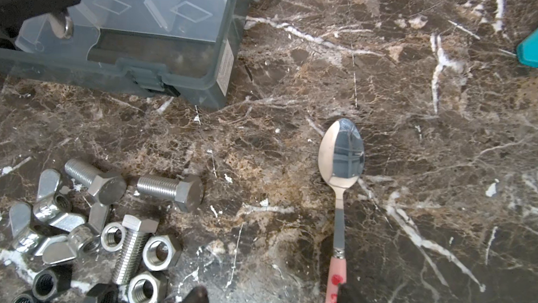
If you counted objects on each side of the photo's vertical midline, which side's count, left or right, would include the long silver screw located at (x=184, y=192)? Format: JSON
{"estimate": "left"}

In standard image coordinates, is the x value of the long silver screw located at (x=184, y=192) less than half the image width? Format: JSON
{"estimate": "yes"}

